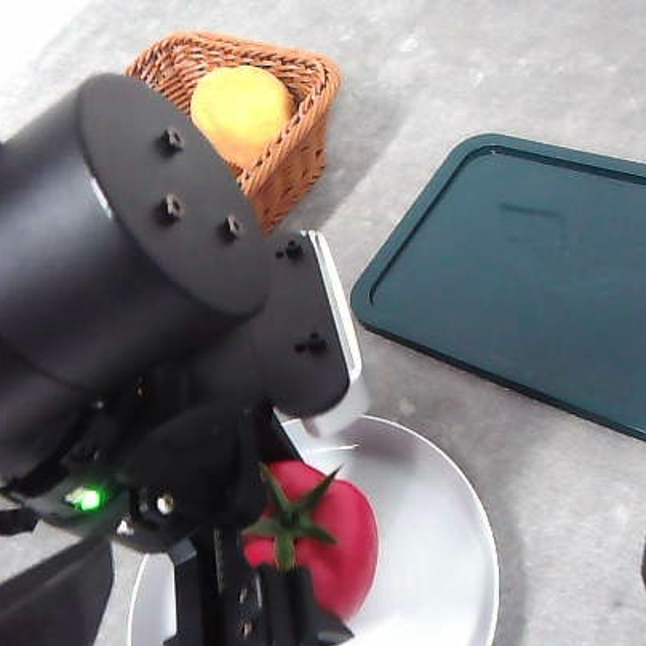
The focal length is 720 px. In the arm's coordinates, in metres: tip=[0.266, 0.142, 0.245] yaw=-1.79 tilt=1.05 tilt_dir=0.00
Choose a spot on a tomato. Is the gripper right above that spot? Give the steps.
Tomato: pixel (334, 536)
Spot straight below the gripper: below the image
Error right in the image: about -0.062 m
Error up in the image: about 0.065 m
Image right, in the arm's axes = (cos(yaw), sin(yaw)) = (cos(-1.79), sin(-1.79)) = (-0.217, -0.976)
Image up, in the arm's axes = (-sin(yaw), cos(yaw)) = (0.976, -0.217)
Move = error right * image right + error up * image up = -0.062 * (-0.217, -0.976) + 0.065 * (0.976, -0.217) = (0.077, 0.046) m
New position = tip + move = (0.266, 0.142) + (0.077, 0.046) = (0.343, 0.188) m
Length of the move = sqrt(0.077^2 + 0.046^2) = 0.090 m
Lined up (within 0.02 m)? 0.090 >= 0.02, so no
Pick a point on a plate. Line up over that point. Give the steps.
Plate: pixel (429, 642)
Spot straight below the gripper: below the image
Error right in the image: about -0.049 m
Error up in the image: about 0.051 m
Image right, in the arm's axes = (cos(yaw), sin(yaw)) = (cos(-1.79), sin(-1.79)) = (-0.217, -0.976)
Image up, in the arm's axes = (-sin(yaw), cos(yaw)) = (0.976, -0.217)
Move = error right * image right + error up * image up = -0.049 * (-0.217, -0.976) + 0.051 * (0.976, -0.217) = (0.060, 0.037) m
New position = tip + move = (0.266, 0.142) + (0.060, 0.037) = (0.326, 0.179) m
Length of the move = sqrt(0.060^2 + 0.037^2) = 0.070 m
Lined up already (within 0.02 m)? 0.070 >= 0.02, so no
